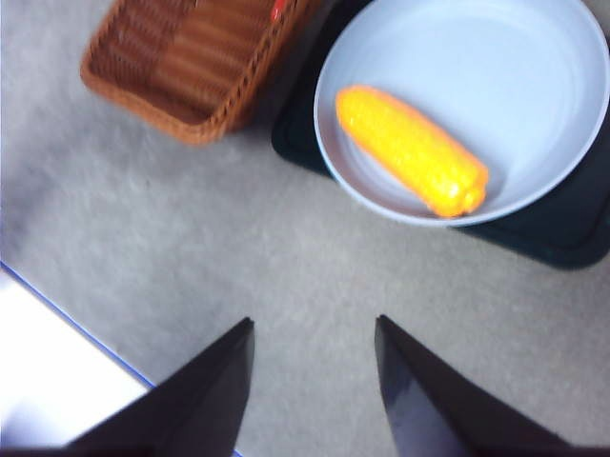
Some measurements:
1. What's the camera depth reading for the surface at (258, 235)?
36.5 cm.
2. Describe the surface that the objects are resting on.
A plain, mottled grey surface.
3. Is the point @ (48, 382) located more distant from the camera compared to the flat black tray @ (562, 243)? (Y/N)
Y.
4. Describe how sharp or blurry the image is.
The image is somewhat soft and slightly blurry.
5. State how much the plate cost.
Can't tell from the photo.
